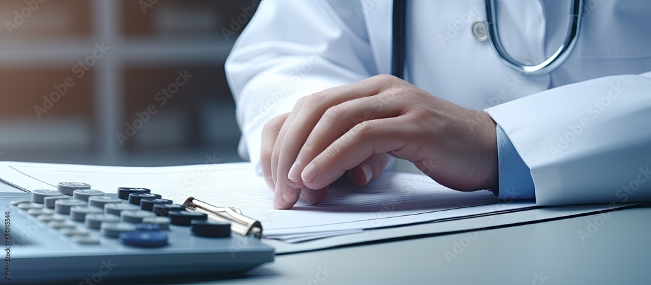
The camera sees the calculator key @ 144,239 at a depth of 41.9 centimeters.
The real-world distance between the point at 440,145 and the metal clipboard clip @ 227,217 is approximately 18.1 centimeters.
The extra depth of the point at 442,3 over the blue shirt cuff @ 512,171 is 18.9 centimeters.
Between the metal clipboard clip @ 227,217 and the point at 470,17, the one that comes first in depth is the metal clipboard clip @ 227,217.
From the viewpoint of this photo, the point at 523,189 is 61.7 centimeters away.
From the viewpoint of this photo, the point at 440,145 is 61.1 centimeters away.
